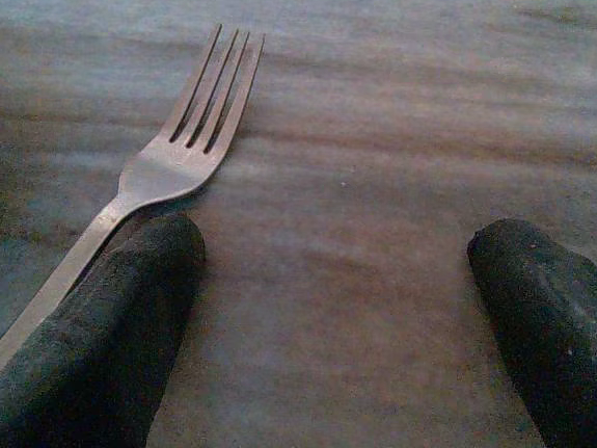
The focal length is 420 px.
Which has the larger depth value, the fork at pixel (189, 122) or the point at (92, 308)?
The fork at pixel (189, 122).
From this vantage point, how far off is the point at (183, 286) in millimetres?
86 millimetres.
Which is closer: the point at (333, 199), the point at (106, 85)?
The point at (333, 199).
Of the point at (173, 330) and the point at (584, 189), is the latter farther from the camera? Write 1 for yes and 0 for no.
1
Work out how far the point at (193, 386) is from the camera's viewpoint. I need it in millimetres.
87 millimetres.
